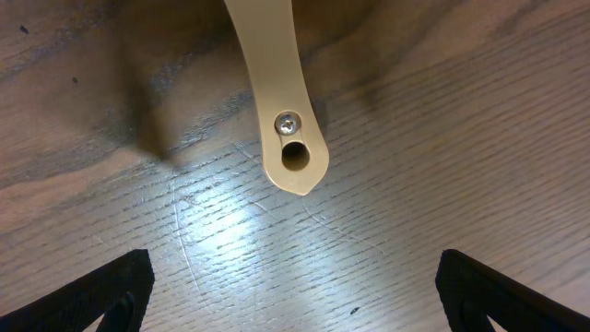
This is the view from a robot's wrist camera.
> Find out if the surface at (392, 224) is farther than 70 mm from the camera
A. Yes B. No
A. Yes
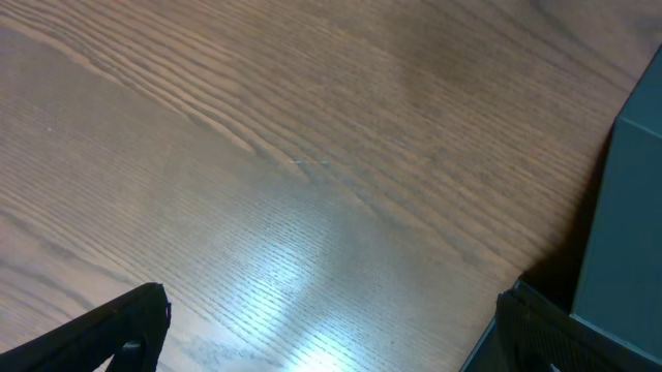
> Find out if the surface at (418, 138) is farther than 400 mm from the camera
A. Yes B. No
B. No
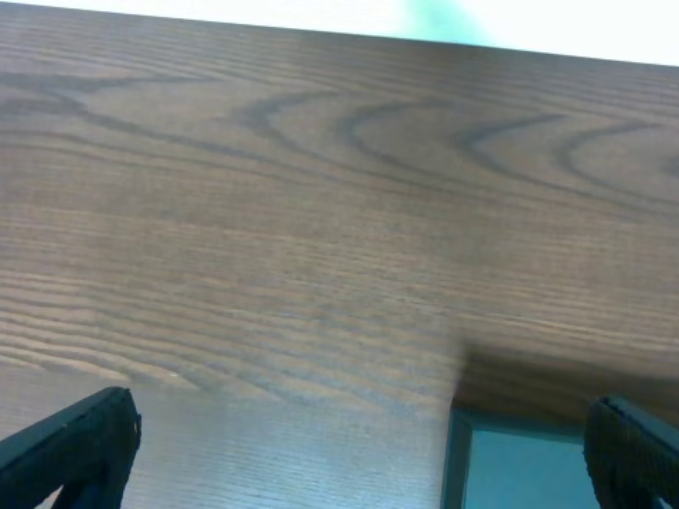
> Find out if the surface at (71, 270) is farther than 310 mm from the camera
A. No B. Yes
B. Yes
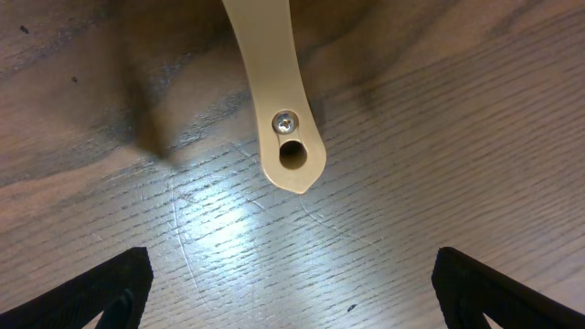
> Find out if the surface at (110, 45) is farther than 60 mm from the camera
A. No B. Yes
B. Yes
